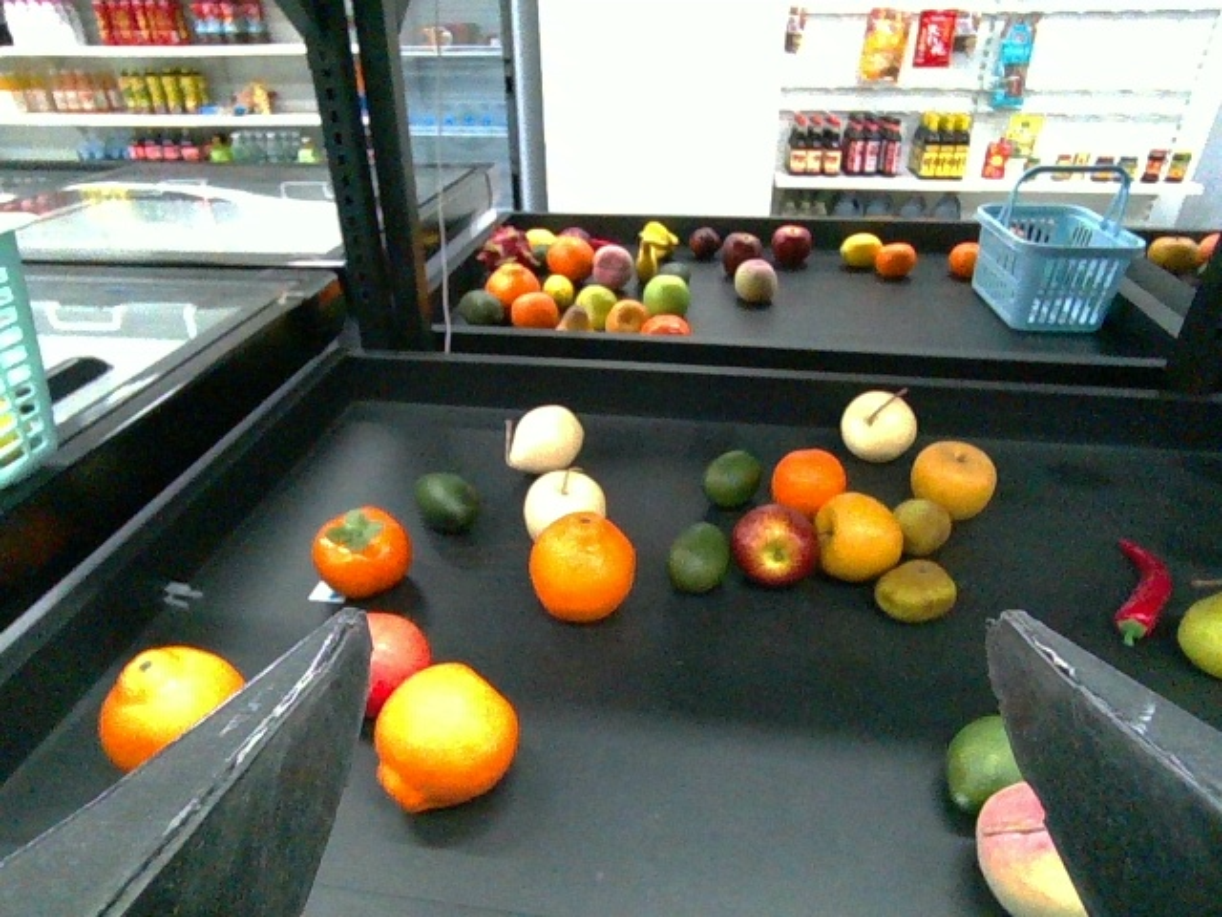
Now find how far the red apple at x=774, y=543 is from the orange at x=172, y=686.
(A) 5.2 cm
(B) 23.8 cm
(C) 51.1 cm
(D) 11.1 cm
C
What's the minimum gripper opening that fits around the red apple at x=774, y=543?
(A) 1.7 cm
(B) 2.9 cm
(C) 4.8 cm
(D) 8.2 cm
D
